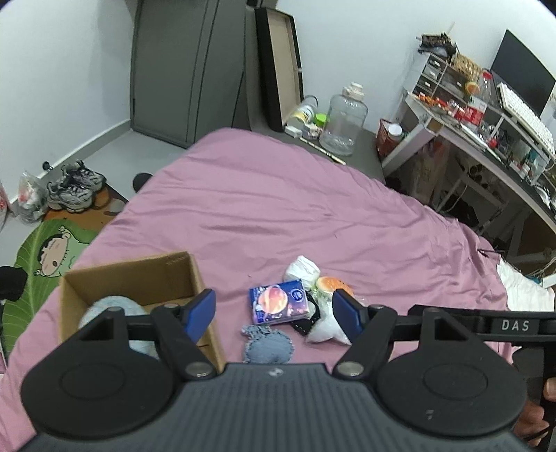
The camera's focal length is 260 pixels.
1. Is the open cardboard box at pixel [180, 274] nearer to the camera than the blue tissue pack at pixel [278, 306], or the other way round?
Closer: the open cardboard box
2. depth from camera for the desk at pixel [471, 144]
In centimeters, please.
Depth: 50.6 cm.
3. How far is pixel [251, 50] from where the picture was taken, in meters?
I'd say 0.593 m.
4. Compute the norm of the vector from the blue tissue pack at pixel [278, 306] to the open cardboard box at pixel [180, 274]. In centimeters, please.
12.7 cm or so.
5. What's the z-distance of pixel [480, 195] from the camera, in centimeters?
92.4 cm from the camera.
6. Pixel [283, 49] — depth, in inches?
30.5 in from the camera.
